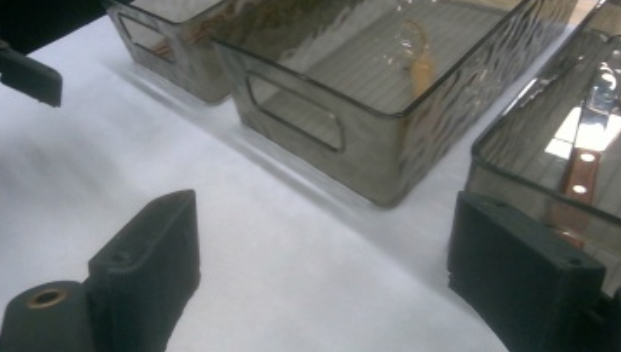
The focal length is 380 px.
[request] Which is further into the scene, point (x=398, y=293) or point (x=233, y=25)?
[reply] point (x=233, y=25)
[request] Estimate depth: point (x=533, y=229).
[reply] around 81 millimetres
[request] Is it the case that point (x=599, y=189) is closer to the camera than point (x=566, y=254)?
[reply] no
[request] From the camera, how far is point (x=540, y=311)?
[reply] around 72 millimetres
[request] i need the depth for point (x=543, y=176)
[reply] around 238 millimetres
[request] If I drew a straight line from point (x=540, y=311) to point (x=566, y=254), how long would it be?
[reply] around 12 millimetres
